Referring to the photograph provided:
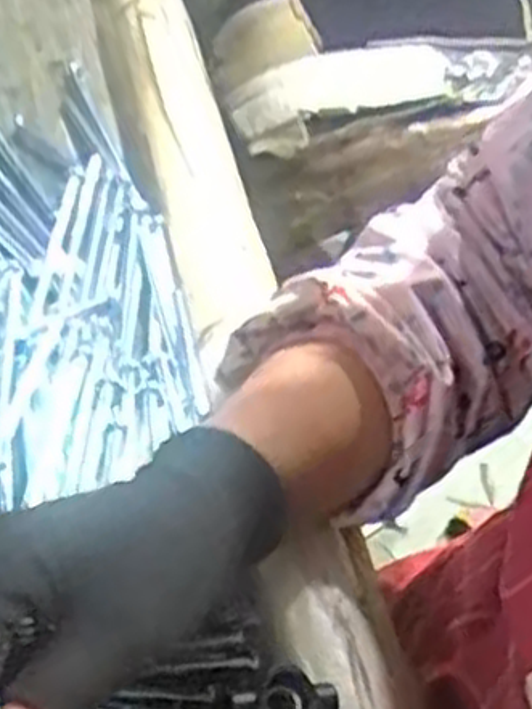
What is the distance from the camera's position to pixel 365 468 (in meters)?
0.427

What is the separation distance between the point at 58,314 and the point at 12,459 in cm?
8.1

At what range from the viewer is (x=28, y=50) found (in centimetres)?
63.7

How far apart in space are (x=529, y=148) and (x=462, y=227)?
0.149 feet

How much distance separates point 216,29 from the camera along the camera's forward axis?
0.967 metres

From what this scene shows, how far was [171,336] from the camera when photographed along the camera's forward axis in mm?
500

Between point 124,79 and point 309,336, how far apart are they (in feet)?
0.804

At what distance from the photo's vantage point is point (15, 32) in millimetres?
642

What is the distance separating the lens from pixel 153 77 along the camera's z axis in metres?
0.612

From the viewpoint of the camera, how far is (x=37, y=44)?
64.2cm

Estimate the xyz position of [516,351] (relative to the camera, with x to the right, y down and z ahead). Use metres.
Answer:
(0.096, 0.000, 0.458)

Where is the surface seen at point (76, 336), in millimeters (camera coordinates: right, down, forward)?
(-83, -8, 489)

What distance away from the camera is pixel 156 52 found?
0.619m

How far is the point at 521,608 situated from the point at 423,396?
93 mm

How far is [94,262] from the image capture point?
0.524 metres

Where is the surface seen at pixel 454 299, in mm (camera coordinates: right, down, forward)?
(69, -19, 437)

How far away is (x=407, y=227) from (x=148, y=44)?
0.229m
